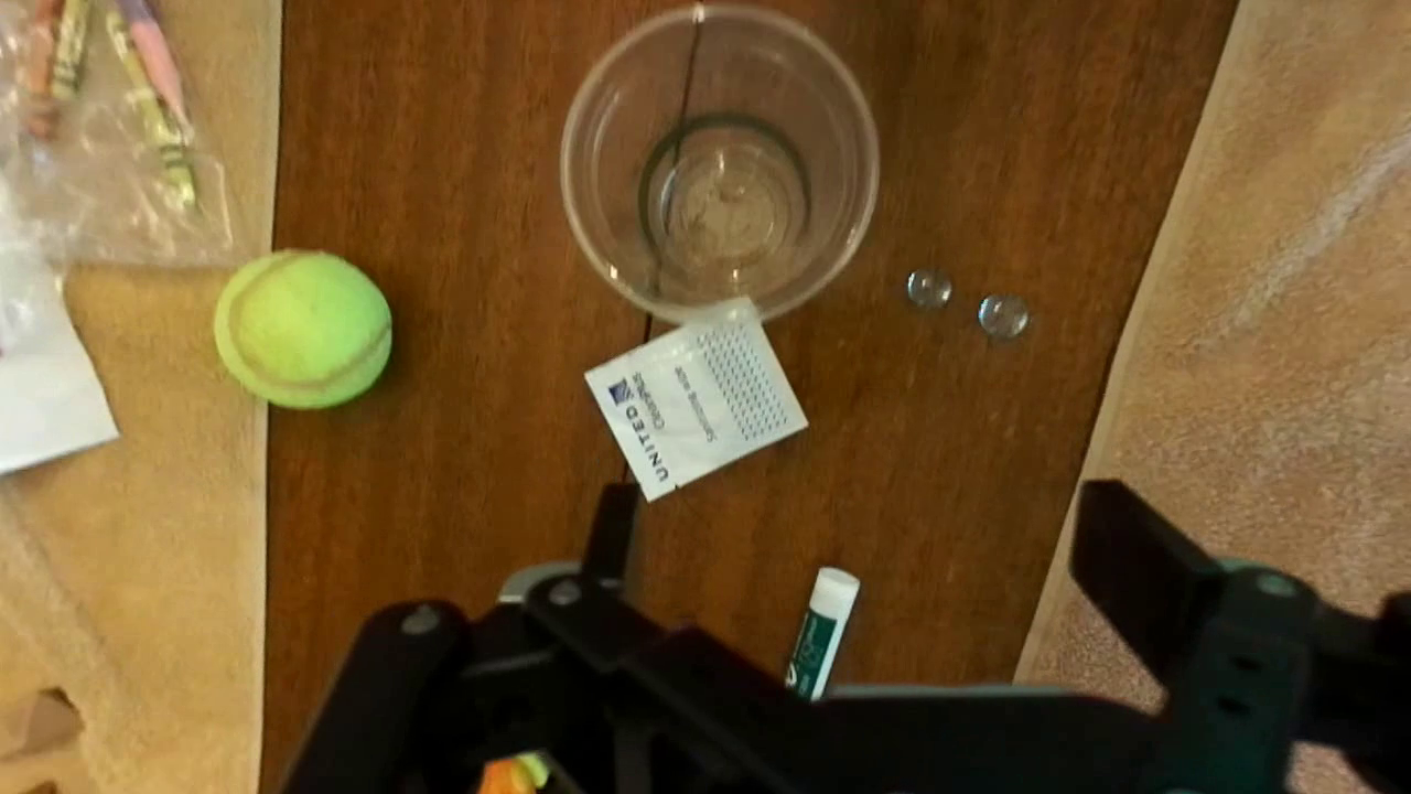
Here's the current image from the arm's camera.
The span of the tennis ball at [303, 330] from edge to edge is 7.0cm.
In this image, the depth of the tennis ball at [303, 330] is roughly 31.5cm.
